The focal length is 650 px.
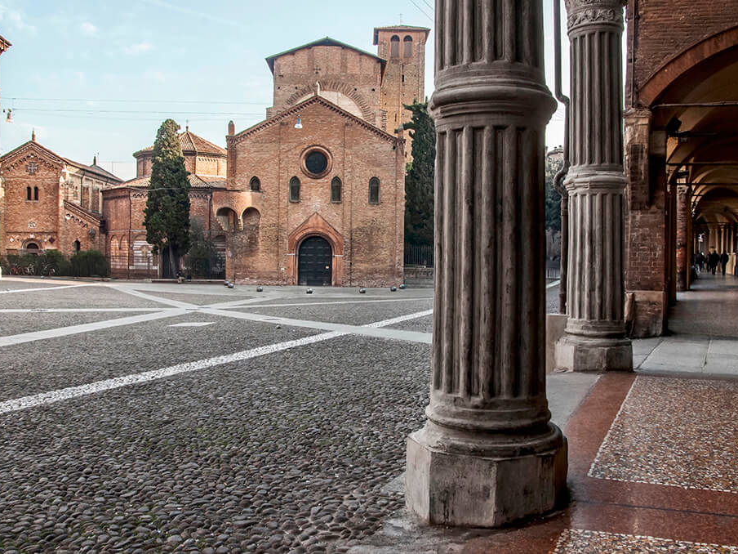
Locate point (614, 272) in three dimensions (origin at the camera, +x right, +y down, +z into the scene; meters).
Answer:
(2.18, -0.04, 5.82)

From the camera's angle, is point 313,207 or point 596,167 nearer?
point 596,167

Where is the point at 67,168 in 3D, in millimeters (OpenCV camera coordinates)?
(-20159, -7228, 43524)

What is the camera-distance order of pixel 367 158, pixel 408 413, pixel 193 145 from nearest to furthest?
pixel 408 413 → pixel 367 158 → pixel 193 145

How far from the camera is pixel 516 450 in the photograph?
2520mm

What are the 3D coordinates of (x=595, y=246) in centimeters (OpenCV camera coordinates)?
(200, -27, 579)

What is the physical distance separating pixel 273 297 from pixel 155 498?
17.4 meters

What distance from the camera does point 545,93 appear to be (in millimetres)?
2601

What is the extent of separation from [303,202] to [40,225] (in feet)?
67.2

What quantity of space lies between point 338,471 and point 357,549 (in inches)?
38.5

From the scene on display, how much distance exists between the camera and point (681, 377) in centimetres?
565

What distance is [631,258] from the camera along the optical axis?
358 inches

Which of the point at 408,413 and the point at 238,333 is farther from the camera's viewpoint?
the point at 238,333

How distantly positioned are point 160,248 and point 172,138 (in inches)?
248

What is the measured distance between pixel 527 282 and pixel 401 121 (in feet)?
162

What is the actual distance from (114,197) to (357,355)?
1536 inches

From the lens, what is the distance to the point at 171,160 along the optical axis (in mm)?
36476

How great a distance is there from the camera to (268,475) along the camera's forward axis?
3236mm

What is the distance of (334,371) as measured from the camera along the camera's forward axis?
646 centimetres

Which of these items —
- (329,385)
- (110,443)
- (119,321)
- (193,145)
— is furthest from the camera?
(193,145)

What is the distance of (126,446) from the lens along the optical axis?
3755mm

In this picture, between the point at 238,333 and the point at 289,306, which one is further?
the point at 289,306

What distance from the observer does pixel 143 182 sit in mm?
42083
